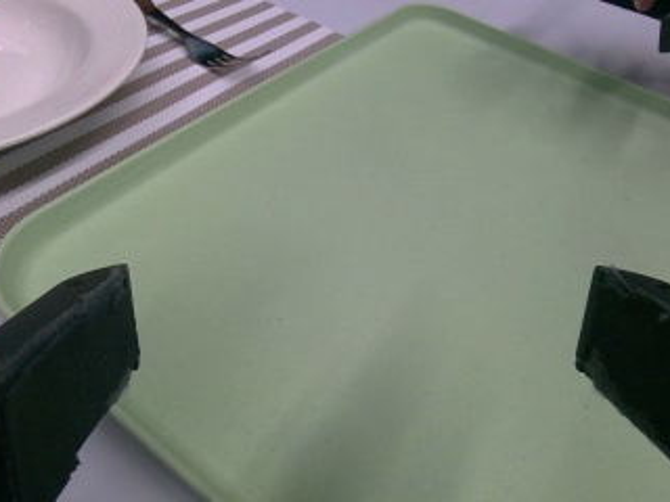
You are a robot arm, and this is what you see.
> does point [386, 268] exceed 300 mm in distance from the camera
Answer in JSON.
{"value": false}
> How much is the distance from point [304, 440] to point [139, 174]? Use millimetres. No need to be exact. Answer in JSON.
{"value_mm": 139}
> Out of point [139, 174] and point [449, 467], which one is the farther away? Answer in JSON.
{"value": "point [139, 174]"}
> What's the camera depth reading for point [400, 70]? Use millimetres. No need to be exact. Answer in JSON.
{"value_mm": 320}
